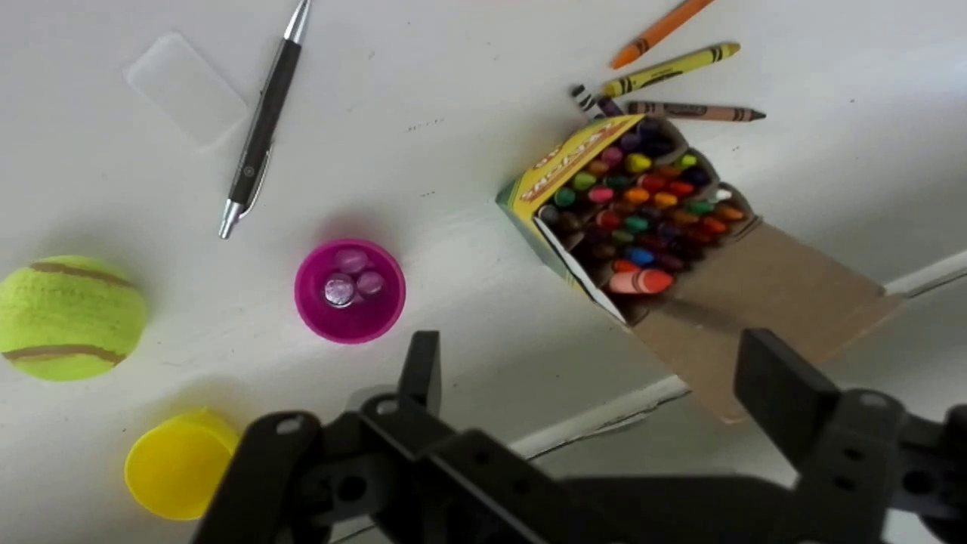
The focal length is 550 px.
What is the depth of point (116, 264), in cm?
31.0
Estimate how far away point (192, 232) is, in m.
0.31
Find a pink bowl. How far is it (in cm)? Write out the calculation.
Location: (357, 323)
Edge pixels: (295, 291), (405, 291)
Apparent size = 405 - 295 = 110 px
Real size ~ 5.9 cm
Distance from the camera = focal length * real size / apparent size = 550 * 5.9 / 110 = 29.5 cm
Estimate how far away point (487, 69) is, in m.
0.32
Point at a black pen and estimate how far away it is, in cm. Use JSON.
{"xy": [253, 165], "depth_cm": 30.2}
